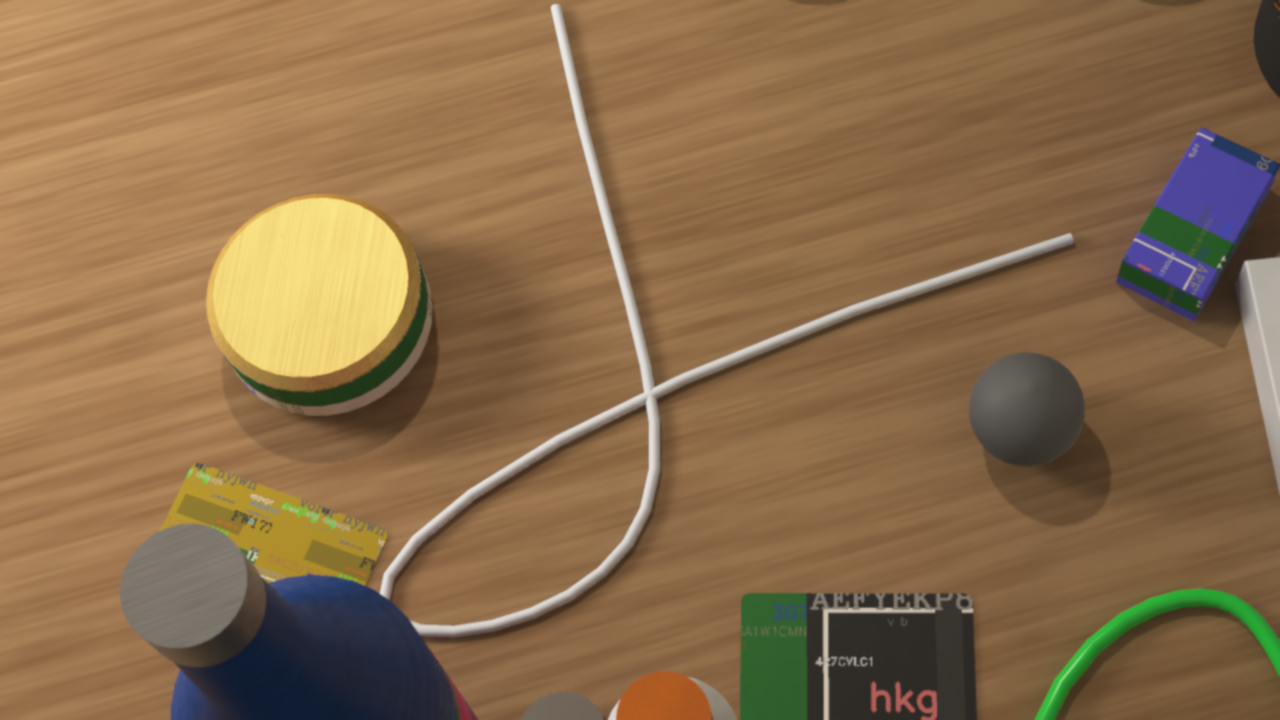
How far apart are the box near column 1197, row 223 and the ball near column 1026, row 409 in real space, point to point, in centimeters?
11 centimetres
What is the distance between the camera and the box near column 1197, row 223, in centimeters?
80 centimetres
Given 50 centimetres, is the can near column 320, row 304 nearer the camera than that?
Nope
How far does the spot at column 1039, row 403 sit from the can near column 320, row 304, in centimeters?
28 centimetres
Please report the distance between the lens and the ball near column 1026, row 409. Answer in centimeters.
75 centimetres
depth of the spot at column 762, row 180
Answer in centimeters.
85 centimetres
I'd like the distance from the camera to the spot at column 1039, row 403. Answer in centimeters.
75 centimetres
